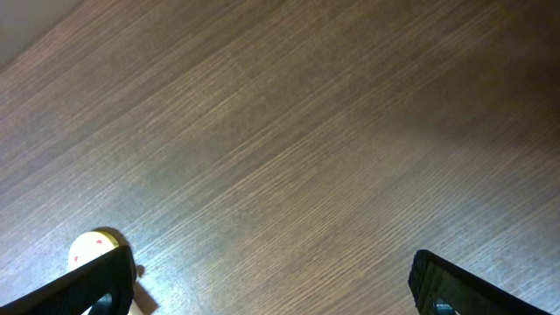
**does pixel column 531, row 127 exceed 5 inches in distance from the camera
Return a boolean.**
True

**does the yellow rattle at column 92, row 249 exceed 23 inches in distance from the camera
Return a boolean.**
False

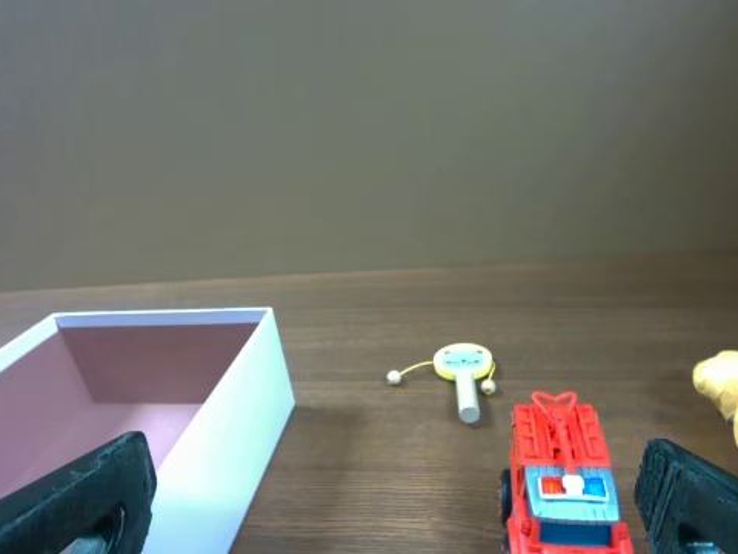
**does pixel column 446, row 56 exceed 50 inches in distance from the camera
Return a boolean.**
False

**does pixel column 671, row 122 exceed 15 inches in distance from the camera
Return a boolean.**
True

